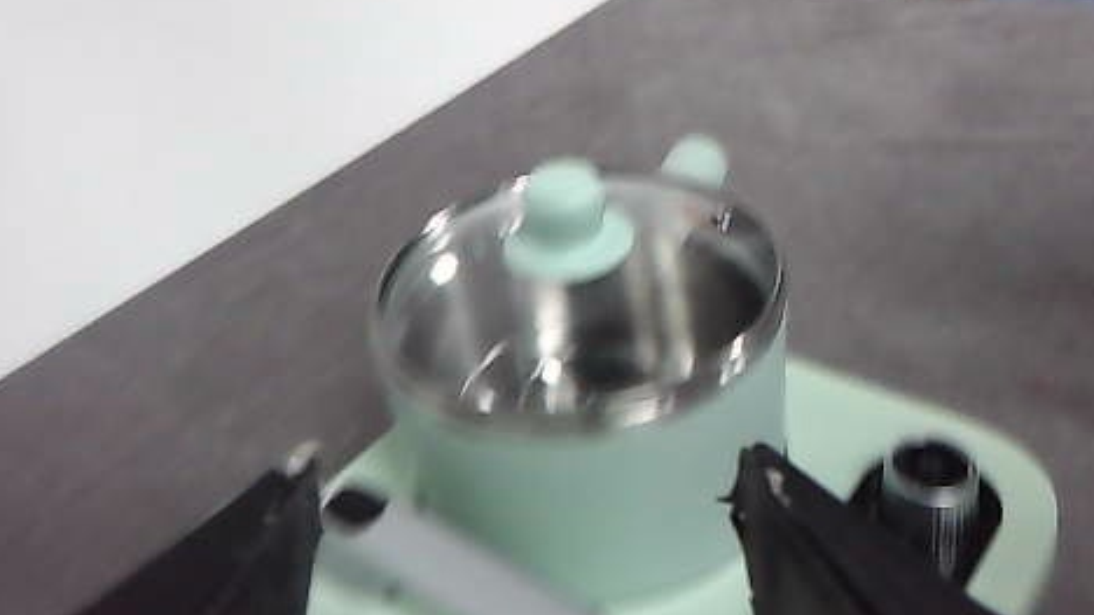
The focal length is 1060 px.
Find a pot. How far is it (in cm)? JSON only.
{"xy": [576, 424], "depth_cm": 34.6}
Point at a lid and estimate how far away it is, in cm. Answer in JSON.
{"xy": [524, 267], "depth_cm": 39.7}
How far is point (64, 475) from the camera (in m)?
0.58
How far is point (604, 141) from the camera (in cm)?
81.0
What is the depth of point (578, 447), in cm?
34.6
